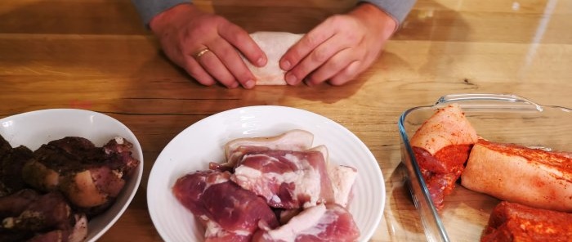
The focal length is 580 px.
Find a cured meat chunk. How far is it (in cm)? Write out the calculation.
Pixel: (443, 150)
Opposite edges: (436, 208), (451, 105)
Size in pixels = √((451 − 436)² + (208 − 105)²) = 104 px
Real size ≈ 12.2 cm
Distance = focal length × real size / size in pixels = 580 × 12.2 / 104 = 68.0 cm
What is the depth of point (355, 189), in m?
0.633
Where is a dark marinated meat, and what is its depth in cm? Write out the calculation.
Pixel: (82, 171)
Opposite edges: (23, 169), (132, 172)
Size in pixels = √((132 − 23)² + (172 − 169)²) = 109 px
Real size ≈ 11.0 cm
Distance = focal length × real size / size in pixels = 580 × 11.0 / 109 = 58.5 cm
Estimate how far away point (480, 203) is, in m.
0.678
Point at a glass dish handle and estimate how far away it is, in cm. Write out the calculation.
Pixel: (489, 99)
Opposite edges: (440, 97), (542, 106)
Size in pixels = √((542 − 440)² + (106 − 97)²) = 102 px
Real size ≈ 13.2 cm
Distance = focal length × real size / size in pixels = 580 × 13.2 / 102 = 75.1 cm
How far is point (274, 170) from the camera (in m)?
0.610
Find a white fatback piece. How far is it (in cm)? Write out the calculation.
Pixel: (273, 56)
Opposite edges: (263, 84), (279, 32)
Size in pixels = √((279 − 263)² + (84 − 32)²) = 54 px
Real size ≈ 7.4 cm
Distance = focal length × real size / size in pixels = 580 × 7.4 / 54 = 79.5 cm
